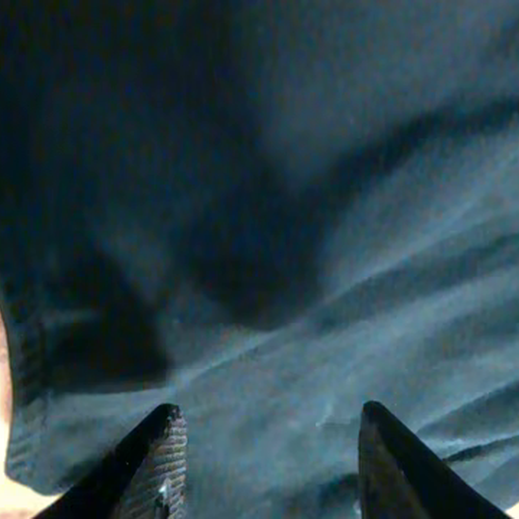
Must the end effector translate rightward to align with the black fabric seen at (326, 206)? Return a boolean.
True
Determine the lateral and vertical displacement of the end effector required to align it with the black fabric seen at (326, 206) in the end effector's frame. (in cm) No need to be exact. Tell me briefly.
It's 2cm right and 4cm up.
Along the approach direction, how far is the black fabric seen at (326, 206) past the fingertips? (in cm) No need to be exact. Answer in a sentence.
The fingertips would draw level with the black fabric seen at (326, 206) after a forward move of 3cm.
